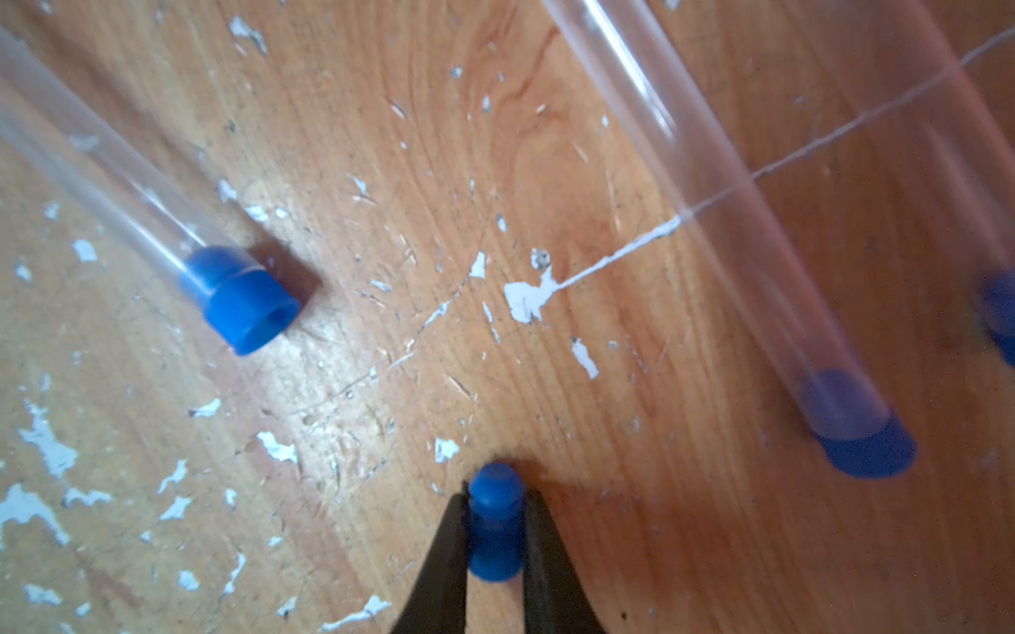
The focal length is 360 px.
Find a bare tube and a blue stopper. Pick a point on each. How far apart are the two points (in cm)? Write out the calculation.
Bare tube: pixel (615, 34), depth ≈ 7.8 cm
Blue stopper: pixel (495, 487), depth ≈ 8.7 cm
Gap in the image plane ≈ 10.1 cm
Depth gap = 8.7 − 7.8 = 0.9 cm
Distance = √(gap in the image plane² + depth gap²) = √(10.1² + 0.9²) = 10.1 cm
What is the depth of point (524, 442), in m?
0.095
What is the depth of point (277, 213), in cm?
8.6
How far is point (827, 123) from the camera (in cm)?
8.1
